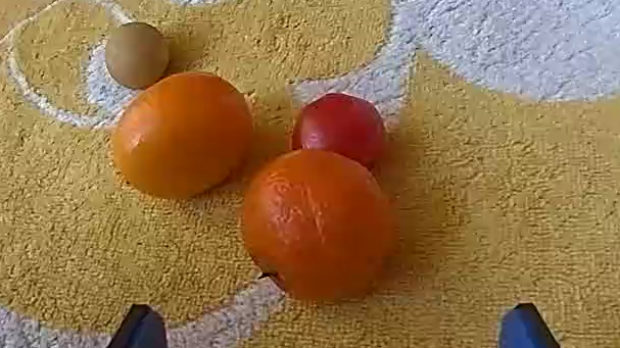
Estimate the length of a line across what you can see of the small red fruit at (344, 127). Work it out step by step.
Actual span ≈ 2.7 cm
Edge pixels: (299, 116), (386, 139)
Span in the image = √((386 − 299)² + (139 − 116)²) = 90 px
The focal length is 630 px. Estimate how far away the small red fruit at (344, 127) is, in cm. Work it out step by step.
Depth = focal length × actual span / span in the image = 630 × 2.7 / 90 = 18.9 cm
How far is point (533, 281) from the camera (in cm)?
16.0
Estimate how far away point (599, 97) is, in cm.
19.4
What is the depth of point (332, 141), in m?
0.181
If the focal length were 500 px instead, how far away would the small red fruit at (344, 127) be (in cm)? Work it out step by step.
Depth = focal length × actual span / span in the image = 500 × 2.7 / 90 = 15.0 cm
